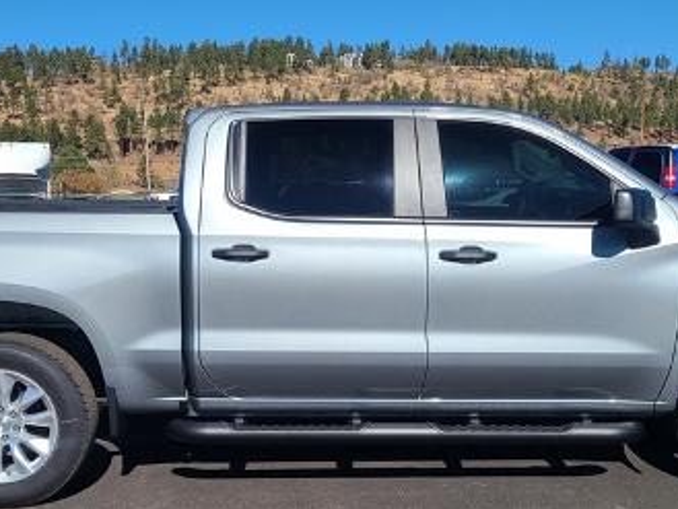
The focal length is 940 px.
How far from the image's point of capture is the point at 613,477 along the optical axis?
498cm

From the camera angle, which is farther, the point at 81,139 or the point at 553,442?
the point at 81,139

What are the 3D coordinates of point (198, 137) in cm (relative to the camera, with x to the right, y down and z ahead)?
(-70, -59, 473)

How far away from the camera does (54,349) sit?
4.68m

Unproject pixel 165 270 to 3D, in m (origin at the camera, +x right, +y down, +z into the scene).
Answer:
(-0.83, 0.08, 4.51)

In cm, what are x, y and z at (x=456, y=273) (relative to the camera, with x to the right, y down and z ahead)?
(56, 9, 449)

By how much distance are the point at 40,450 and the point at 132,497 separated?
0.52m

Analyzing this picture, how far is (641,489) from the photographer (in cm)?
477

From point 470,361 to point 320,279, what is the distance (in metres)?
0.83

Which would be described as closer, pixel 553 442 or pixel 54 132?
pixel 553 442

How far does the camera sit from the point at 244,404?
4604mm

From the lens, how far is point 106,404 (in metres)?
4.73

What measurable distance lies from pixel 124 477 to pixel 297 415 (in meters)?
1.10

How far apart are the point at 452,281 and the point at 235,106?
57.0 inches

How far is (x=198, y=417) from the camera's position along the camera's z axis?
4649 millimetres

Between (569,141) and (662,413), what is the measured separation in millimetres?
1432

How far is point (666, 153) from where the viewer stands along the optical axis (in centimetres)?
1670

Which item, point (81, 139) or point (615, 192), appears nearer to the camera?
point (615, 192)

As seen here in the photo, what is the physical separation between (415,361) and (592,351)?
2.84ft

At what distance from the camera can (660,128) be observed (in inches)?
2685

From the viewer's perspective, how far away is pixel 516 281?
14.8 ft
